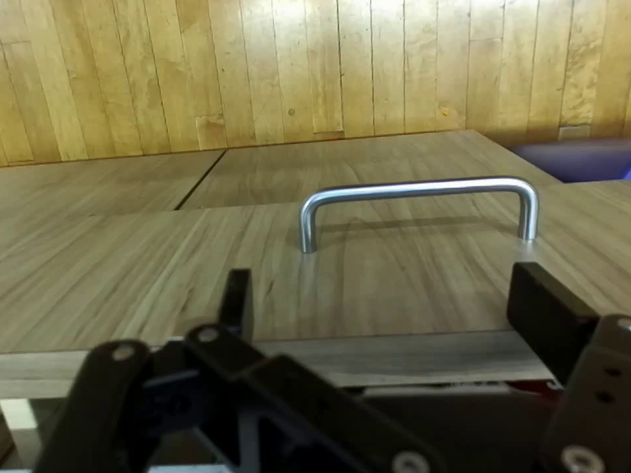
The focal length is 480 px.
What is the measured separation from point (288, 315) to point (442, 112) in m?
0.81

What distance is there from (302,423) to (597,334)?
0.08m

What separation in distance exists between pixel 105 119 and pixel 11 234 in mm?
475

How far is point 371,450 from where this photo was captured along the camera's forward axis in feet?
0.24

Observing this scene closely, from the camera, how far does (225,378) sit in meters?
0.10

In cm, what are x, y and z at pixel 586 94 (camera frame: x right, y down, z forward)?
(48.8, -25.6, 89.8)

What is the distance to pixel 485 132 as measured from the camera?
92.7 centimetres

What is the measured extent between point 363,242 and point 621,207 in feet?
0.46

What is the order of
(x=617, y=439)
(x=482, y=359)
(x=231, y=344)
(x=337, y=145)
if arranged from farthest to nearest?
(x=337, y=145) → (x=482, y=359) → (x=231, y=344) → (x=617, y=439)

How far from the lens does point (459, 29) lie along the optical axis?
857 mm

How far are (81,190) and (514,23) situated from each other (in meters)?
0.76

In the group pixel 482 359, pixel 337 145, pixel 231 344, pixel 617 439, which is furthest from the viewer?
pixel 337 145

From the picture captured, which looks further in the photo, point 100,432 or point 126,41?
point 126,41

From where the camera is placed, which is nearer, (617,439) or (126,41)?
(617,439)

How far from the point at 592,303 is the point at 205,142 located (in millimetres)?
853

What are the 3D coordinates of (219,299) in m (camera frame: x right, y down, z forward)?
(-0.041, 0.027, 0.203)

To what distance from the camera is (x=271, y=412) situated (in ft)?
0.29

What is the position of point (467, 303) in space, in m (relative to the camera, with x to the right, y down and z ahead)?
(0.056, 0.025, 0.184)

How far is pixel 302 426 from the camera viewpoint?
0.267 feet

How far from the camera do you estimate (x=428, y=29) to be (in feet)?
2.81

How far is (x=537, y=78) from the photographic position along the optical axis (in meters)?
0.89

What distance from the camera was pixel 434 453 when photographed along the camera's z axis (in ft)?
0.24

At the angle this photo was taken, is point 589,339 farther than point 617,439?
Yes
